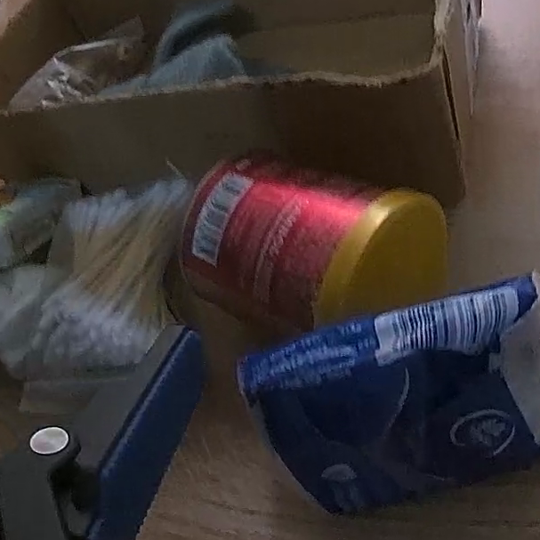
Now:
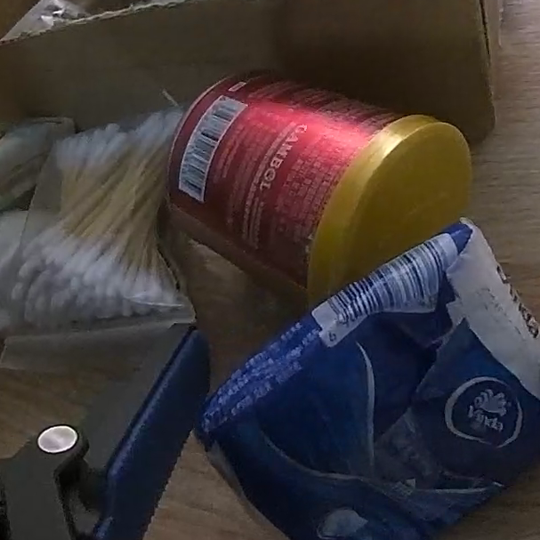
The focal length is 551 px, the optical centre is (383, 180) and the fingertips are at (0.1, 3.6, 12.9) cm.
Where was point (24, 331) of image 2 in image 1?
[42, 376]
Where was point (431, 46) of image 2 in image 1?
[408, 130]
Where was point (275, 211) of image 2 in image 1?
[283, 272]
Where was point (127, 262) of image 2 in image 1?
[140, 316]
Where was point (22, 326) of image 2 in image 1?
[40, 371]
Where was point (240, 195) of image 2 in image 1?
[251, 259]
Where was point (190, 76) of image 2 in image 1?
[193, 148]
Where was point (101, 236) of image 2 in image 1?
[116, 291]
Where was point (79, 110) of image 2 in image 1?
[86, 174]
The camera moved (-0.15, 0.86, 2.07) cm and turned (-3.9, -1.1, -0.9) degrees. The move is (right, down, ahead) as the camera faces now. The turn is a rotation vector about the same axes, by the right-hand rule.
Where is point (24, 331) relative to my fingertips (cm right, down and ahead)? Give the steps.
Same point in image 1: (42, 376)
Lens distortion: noticeable, but triangulation still works here
Without the rotation = (42, 376) rotated by (3.9, 1.1, 0.9) degrees = (61, 328)
Parallax in x = 61 - 24 = 37 px
Pixels from centre = 61 - 383 = -322 px
Depth = (focal length * move right - pixels from centre * move ahead) / parallax = (551 * (-0.15) - (-322) * 2.07) / 37 = (-82.65 - (-666.54)) / 37 = 583.89 / 37 = 15.8 cm
Right of the camera ≈ -12.6 cm
Down from the camera ≈ 5.3 cm
From the fingertips = (right, down, depth) - fingertips = (-12.6, 5.3, 15.8) - (0.1, 3.6, 12.9) = (-12.7, 1.7, 2.9) cm
Between the fingers? no
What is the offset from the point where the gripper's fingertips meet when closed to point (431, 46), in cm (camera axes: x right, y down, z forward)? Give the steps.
Same point in image 1: (408, 130)
Lens distortion: too large to triangulate
Estimated depth ≈ 13.8 cm
Right of the camera = (x - centre x) * depth / focal length = (431 - 383) * 13.8 / 551 = 1.2 cm
Down from the camera = (y - centre y) * depth / focal length = (46 - 180) * 13.8 / 551 = -3.4 cm
From the fingertips = (right, down, depth) - fingertips = (1.2, -3.4, 13.8) - (0.1, 3.6, 12.9) = (1.1, -7.0, 0.9) cm
Between the fingers? no
